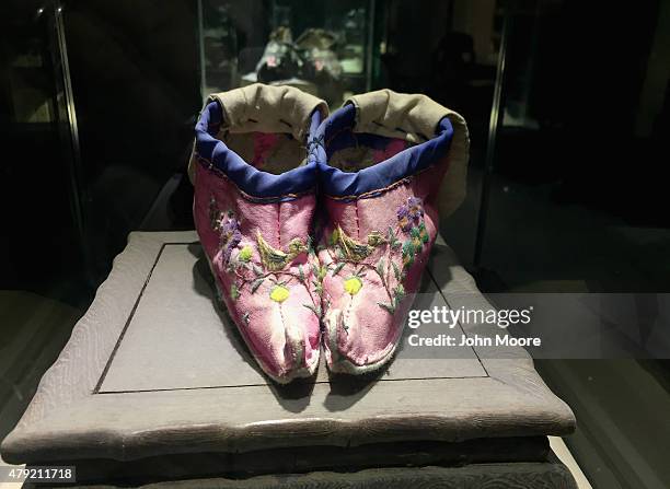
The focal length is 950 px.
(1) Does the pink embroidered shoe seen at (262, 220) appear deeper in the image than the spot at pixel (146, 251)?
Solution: no
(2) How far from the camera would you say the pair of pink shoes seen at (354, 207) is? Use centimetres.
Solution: 41.7 centimetres
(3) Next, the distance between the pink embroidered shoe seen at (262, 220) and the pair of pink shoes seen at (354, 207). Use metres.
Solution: 0.041 metres
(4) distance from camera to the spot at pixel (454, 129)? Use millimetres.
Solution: 460 millimetres
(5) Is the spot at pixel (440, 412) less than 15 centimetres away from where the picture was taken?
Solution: no
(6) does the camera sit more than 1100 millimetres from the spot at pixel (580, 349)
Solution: no
